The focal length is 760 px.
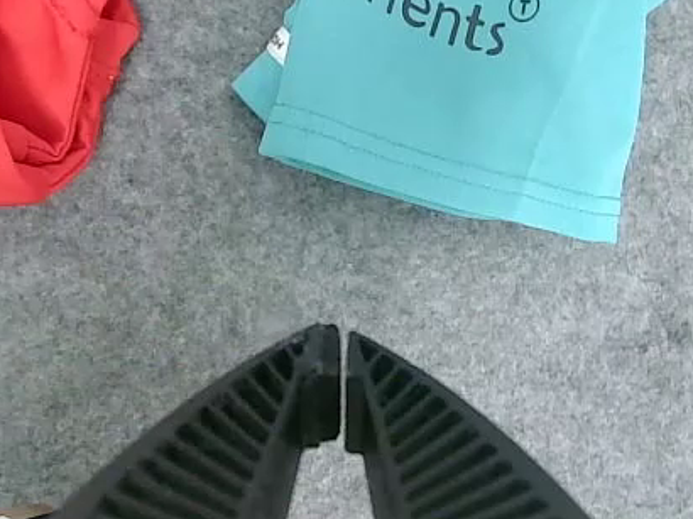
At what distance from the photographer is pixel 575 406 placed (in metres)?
0.33

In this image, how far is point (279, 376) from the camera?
0.400 ft

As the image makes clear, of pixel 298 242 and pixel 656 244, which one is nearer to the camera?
pixel 298 242

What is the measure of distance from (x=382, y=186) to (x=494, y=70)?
0.207 feet

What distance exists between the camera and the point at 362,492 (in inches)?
11.87

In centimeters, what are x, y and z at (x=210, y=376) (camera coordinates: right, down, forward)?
(-4.9, 4.2, 28.4)

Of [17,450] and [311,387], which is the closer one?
[311,387]

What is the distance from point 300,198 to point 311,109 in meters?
0.04

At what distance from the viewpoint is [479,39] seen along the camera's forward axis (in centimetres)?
28.0

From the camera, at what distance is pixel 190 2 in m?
0.27

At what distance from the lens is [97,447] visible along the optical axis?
0.901ft

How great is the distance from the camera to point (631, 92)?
0.925 feet

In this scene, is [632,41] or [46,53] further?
[632,41]

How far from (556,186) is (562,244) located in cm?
4.4

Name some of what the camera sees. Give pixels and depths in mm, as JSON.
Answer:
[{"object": "folded teal shirt", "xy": [487, 21], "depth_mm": 280}]

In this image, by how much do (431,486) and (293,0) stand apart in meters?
0.23

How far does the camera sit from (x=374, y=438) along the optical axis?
0.11m

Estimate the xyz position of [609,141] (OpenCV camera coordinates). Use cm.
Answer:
(10.0, -4.5, 28.4)
